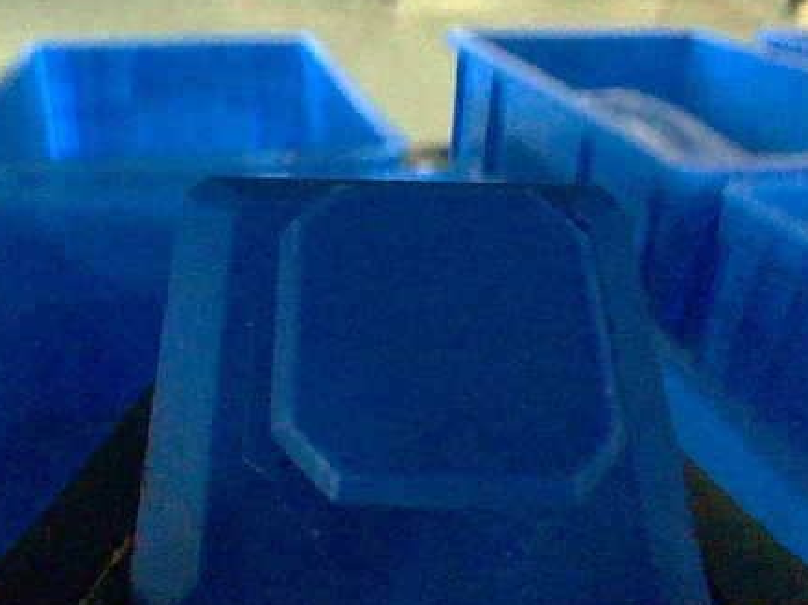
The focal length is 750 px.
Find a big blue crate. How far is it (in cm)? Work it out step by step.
Position in the image: (408, 434)
Edge pixels: (155, 403), (665, 403)
Size in pixels = 665 - 155 = 510 px
Physical size ~ 4.4 cm
Distance from the camera = focal length * physical size / size in pixels = 750 * 4.4 / 510 = 6.5 cm
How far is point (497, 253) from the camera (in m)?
0.07
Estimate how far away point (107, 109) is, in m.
0.87
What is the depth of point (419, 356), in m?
0.07
